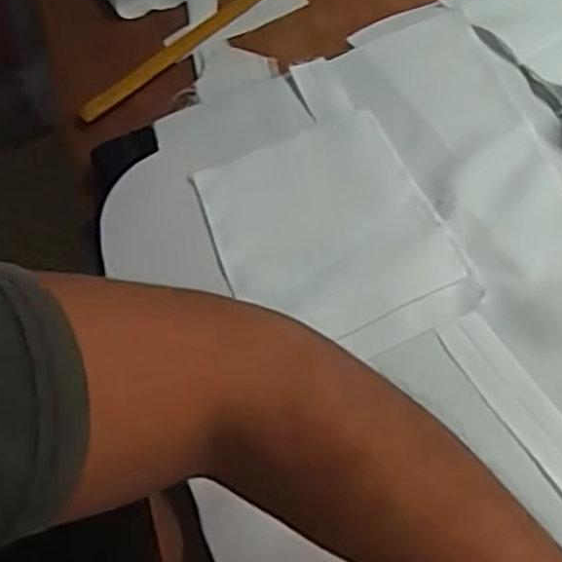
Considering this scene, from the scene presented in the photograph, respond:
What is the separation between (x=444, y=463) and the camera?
0.328 metres

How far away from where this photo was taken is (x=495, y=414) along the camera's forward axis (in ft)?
1.615

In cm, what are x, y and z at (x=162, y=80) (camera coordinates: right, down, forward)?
(-12.4, -21.8, 76.3)

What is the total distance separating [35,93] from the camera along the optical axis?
1.215 m

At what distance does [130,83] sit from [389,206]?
0.342 meters

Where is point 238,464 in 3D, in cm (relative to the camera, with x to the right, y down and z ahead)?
(-1.5, 7.4, 32.5)

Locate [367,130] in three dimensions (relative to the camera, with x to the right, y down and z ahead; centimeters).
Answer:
(8.0, -13.9, 62.6)

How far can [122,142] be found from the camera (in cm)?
69.1

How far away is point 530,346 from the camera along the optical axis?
50.4 centimetres

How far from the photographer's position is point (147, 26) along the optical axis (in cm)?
82.4

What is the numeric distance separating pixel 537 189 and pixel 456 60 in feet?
0.550

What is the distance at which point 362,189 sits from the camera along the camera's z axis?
0.596 m

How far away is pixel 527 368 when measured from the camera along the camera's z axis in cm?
49.9

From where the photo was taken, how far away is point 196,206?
643 mm
